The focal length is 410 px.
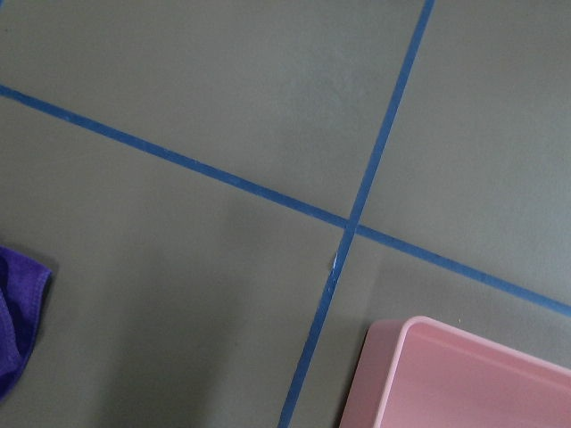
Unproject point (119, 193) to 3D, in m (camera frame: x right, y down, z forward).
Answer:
(-0.157, -0.018, 0.387)

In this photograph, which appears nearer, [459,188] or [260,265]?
[260,265]

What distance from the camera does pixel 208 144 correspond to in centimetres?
40.3

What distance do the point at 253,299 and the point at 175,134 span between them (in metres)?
0.18

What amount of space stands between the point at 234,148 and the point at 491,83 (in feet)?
0.93

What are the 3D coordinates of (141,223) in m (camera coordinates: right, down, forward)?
(-0.135, 0.010, 0.385)

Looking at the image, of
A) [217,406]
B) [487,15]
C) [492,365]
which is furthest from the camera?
[487,15]

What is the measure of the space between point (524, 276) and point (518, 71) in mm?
222

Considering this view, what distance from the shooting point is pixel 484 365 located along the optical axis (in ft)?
1.27

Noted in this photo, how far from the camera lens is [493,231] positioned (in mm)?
416

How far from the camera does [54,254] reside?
0.37 m

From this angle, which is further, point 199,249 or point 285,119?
point 285,119

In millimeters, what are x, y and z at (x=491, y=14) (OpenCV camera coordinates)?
(228, -221, 458)

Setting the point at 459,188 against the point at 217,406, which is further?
the point at 459,188

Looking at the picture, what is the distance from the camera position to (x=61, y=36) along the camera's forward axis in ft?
1.34

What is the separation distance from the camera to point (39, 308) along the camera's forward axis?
35.2cm

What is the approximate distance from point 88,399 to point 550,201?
0.48 m

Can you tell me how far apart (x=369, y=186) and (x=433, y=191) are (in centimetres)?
6.5

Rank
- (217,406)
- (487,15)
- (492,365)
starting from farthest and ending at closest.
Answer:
1. (487,15)
2. (492,365)
3. (217,406)

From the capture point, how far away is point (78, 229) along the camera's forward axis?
0.38 m

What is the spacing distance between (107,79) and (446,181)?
0.35 metres

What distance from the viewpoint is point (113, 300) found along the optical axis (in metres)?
0.37

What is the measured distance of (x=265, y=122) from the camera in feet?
1.35
